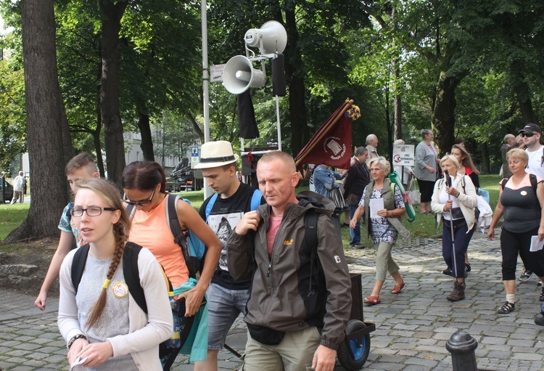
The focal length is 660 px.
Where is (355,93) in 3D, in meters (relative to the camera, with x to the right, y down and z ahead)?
(5.16, -5.72, 40.69)

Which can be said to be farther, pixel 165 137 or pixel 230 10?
pixel 165 137

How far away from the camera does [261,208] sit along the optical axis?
360 centimetres

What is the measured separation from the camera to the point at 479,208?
8.62m

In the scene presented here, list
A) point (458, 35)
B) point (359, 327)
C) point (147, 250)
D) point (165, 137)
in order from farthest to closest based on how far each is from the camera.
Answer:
point (165, 137) → point (458, 35) → point (359, 327) → point (147, 250)

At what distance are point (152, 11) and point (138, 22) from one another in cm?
605

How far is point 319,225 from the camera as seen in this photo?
340 cm

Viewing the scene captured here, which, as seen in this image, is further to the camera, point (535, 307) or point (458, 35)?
point (458, 35)

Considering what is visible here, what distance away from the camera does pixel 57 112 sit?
1216cm

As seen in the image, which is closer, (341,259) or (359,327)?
(341,259)

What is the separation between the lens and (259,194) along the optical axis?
4.66 m

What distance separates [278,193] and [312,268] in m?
0.44

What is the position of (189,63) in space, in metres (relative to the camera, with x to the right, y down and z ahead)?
(-3.43, -5.07, 27.28)

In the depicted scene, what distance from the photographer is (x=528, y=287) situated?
899 centimetres

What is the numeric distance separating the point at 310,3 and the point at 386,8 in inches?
343

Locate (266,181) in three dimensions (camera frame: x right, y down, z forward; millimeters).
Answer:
(-29, -23, 3520)

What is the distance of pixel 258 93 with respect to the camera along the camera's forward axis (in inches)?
1449

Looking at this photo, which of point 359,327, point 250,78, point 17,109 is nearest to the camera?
point 359,327

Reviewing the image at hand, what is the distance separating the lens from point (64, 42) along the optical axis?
2644 cm

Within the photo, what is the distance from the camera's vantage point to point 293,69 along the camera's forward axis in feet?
77.5

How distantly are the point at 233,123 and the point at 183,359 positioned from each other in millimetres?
40839

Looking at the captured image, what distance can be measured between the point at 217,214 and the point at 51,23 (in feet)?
29.4

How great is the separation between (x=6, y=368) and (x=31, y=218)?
21.1ft
